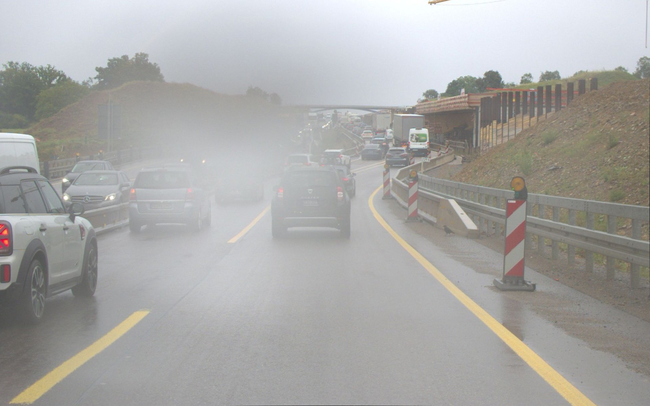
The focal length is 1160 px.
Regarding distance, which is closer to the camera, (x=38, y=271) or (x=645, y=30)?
(x=38, y=271)

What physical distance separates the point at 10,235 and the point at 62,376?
2.31m

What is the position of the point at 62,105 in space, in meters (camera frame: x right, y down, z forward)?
(-2.43, -0.87, 10.81)

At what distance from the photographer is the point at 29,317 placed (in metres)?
10.7

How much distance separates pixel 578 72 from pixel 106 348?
767 centimetres

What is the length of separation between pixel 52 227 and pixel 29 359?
120 cm

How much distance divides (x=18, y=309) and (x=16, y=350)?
368mm

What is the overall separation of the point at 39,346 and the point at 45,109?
2293 mm

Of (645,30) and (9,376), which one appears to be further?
(645,30)

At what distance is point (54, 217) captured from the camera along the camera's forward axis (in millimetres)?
10797

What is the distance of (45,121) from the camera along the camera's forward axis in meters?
10.8

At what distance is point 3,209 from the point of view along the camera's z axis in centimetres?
1069

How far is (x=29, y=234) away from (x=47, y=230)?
3.23 feet

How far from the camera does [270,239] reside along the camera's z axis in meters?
25.6

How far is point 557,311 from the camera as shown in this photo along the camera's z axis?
13.3 meters

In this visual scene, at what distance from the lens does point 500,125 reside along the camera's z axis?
1541 centimetres

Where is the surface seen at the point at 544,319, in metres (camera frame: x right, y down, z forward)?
(2.92, 1.57, 15.27)

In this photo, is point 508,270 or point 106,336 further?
point 508,270

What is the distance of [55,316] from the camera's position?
424 inches

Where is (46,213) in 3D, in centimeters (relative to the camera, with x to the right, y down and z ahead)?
(-257, 13, 1079)

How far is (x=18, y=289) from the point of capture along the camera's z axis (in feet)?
34.9
